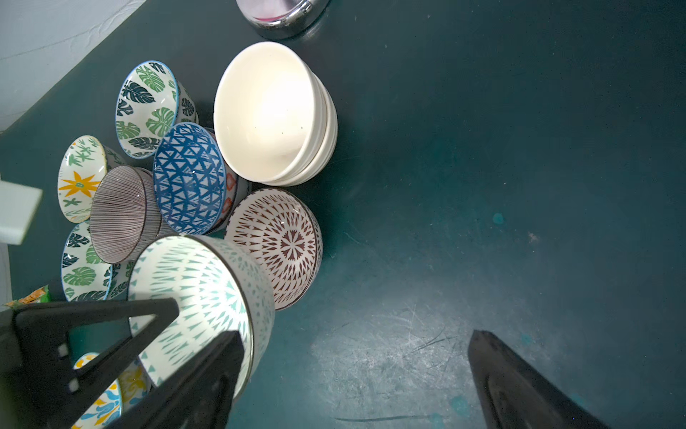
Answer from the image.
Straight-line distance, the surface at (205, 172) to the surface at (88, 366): 21.7 cm.
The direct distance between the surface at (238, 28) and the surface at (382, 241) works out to 35.1 cm.
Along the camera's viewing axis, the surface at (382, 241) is 26.7 cm out.
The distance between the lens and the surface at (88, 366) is 15.5 cm.
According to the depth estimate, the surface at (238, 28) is 34.9 cm from the camera.
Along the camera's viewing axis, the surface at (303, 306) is 29.2 cm out.
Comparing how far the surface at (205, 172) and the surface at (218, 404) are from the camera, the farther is the surface at (205, 172).
